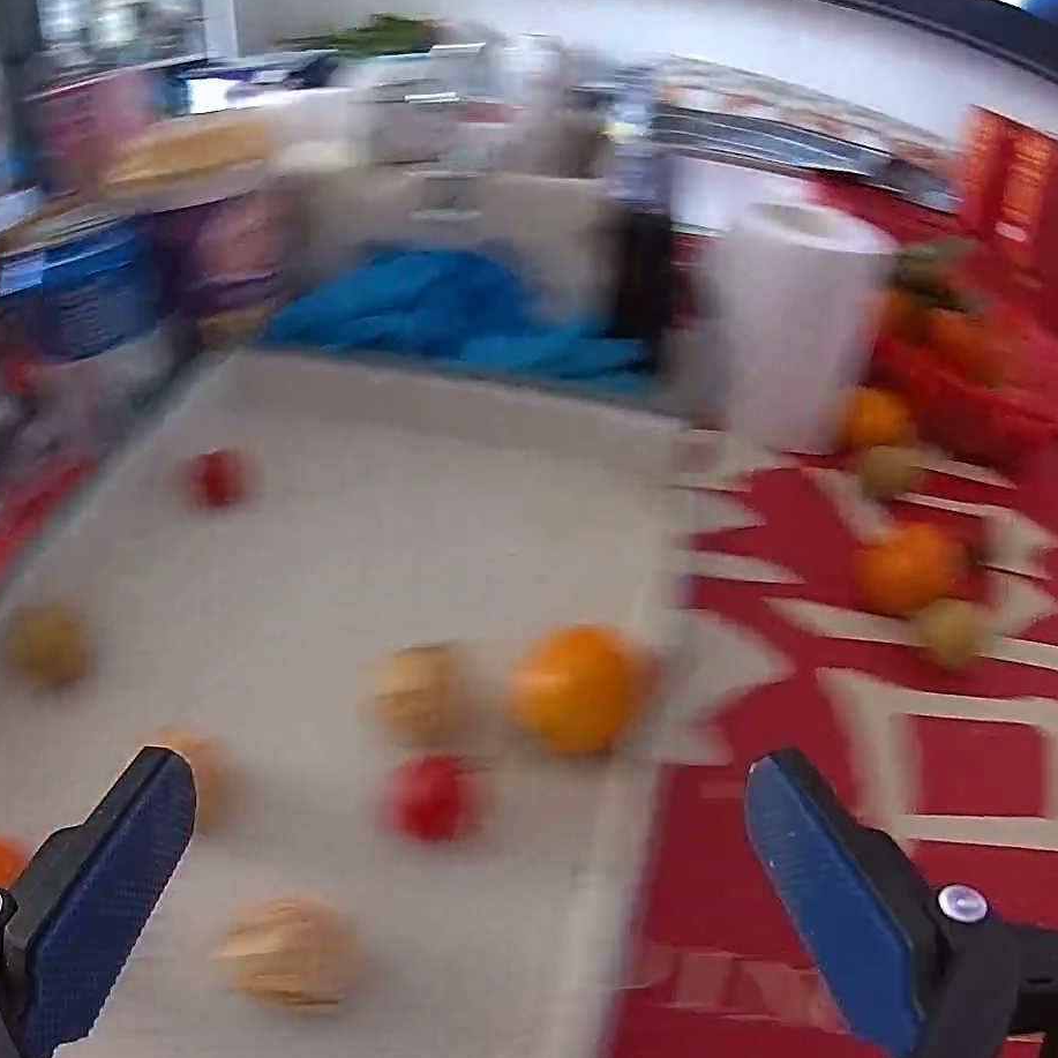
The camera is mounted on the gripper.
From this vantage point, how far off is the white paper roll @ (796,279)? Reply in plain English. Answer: Somewhere near 25 centimetres.
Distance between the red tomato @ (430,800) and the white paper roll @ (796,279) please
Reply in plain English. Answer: Just about 23 centimetres.
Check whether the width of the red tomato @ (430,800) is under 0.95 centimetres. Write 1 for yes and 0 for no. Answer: 0
